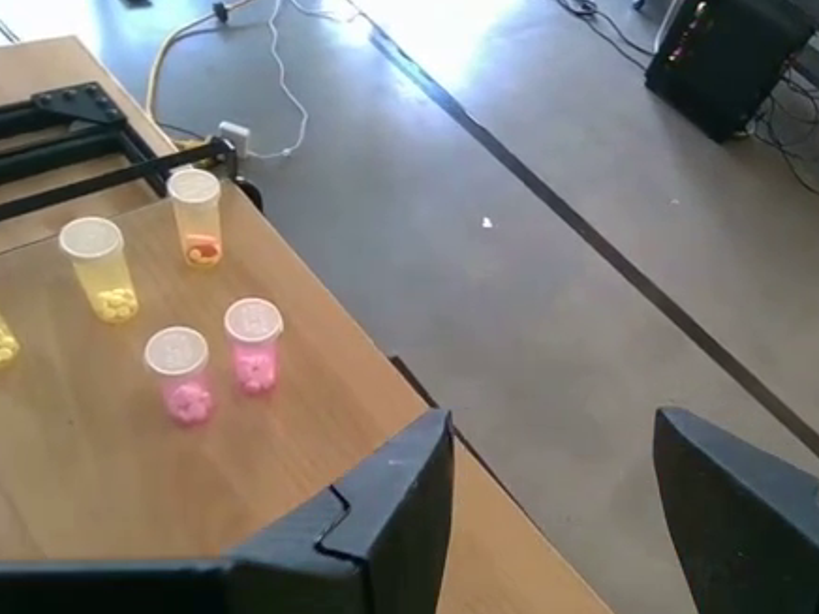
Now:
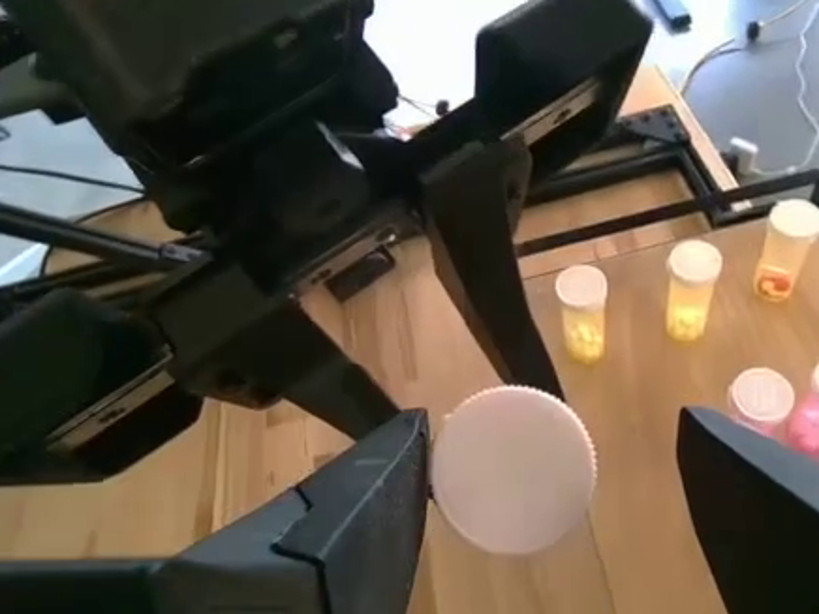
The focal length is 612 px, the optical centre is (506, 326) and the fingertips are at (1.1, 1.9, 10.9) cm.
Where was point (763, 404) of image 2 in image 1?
[178, 359]
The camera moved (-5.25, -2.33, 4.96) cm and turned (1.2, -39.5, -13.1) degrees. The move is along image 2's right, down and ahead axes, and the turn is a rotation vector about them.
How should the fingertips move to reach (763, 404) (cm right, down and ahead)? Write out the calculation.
Same point in image 1: (178, 359)
Lens distortion: small
With the camera's turn undone = (178, 359) rotated by (-1.2, 39.5, 13.1) degrees = (624, 347)
Parallax in x = 624 - 763 = -139 px
Pixels from centre = 624 - 506 = 118 px
Depth = (focal length * move right - pixels from centre * move ahead) / parallax = (612 * (-5.25) - 118 * 4.96) / (-139) = (-3213 - 585.28) / (-139) = -3798.28 / (-139) = 27.3 cm
Right of the camera = (x - centre x) * depth / focal length = (763 - 506) * 27.3 / 612 = 11.5 cm
Down from the camera = (y - centre y) * depth / focal length = (404 - 326) * 27.3 / 612 = 3.5 cm
Offset = (right, down, depth) - fingertips = (11.5, 3.5, 27.3) - (1.1, 1.9, 10.9) = (10.4, 1.6, 16.4) cm
Between the fingers? no
